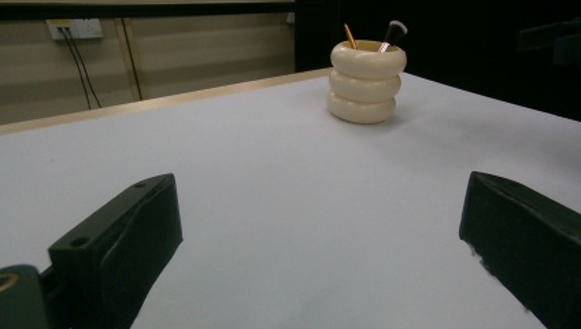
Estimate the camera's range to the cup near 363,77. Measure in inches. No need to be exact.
The cup near 363,77 sits about 15 in away.
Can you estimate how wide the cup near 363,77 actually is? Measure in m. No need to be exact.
Around 0.10 m across.
